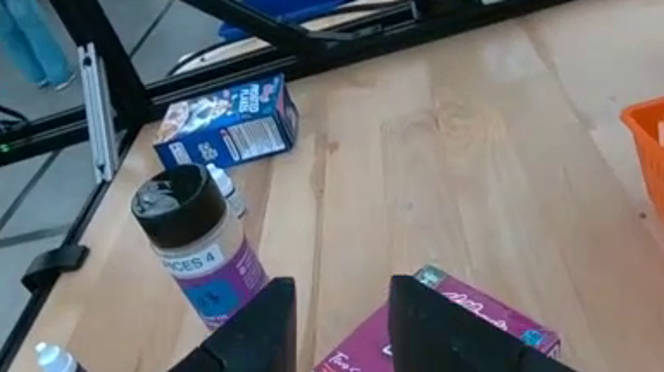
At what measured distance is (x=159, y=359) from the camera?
1.115 feet

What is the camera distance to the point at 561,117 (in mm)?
413

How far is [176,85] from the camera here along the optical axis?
65.3cm

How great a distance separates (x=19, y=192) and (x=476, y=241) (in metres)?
2.676

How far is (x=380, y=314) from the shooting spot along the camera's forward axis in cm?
26.2

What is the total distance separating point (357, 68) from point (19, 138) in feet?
1.475

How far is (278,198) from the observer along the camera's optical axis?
44.0 cm

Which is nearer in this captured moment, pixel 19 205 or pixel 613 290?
pixel 613 290

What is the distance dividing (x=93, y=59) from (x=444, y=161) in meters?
0.392

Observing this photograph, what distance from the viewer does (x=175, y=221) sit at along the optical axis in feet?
0.867

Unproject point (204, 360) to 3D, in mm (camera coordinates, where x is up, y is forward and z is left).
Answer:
(-22, 69, 16)

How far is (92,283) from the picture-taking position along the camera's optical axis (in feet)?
1.402

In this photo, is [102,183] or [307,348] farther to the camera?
[102,183]

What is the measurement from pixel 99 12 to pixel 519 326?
1.732ft

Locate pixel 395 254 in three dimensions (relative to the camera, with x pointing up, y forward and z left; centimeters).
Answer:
(-4.3, 35.4, -3.9)

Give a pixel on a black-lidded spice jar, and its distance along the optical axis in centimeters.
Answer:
(183, 241), 27.0 centimeters

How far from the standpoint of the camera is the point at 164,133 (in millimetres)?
503

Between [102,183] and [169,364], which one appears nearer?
[169,364]
